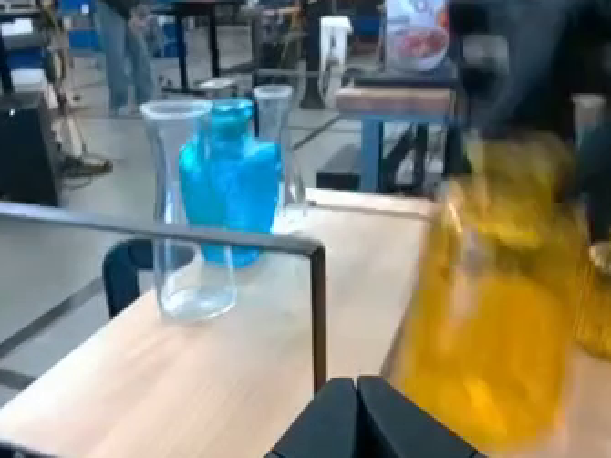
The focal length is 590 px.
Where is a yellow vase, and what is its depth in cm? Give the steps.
Position in the image: (487, 343)
Opposite edges: (421, 277), (575, 303)
Apparent span = sqrt((575 - 421)^2 + (303 - 277)^2) = 156 px
Actual span: about 5.5 cm
Distance from the camera = focal length * actual span / apparent span = 590 * 5.5 / 156 = 20.8 cm
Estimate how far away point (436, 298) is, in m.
0.210
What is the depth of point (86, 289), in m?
2.478
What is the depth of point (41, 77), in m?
4.915
